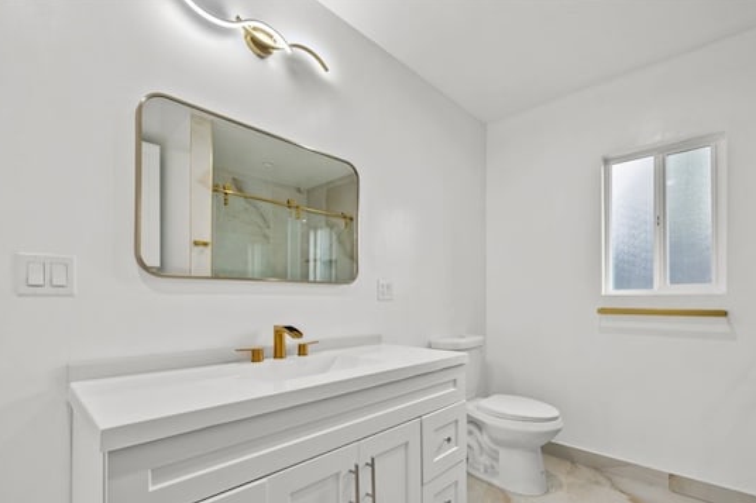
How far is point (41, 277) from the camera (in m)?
1.01
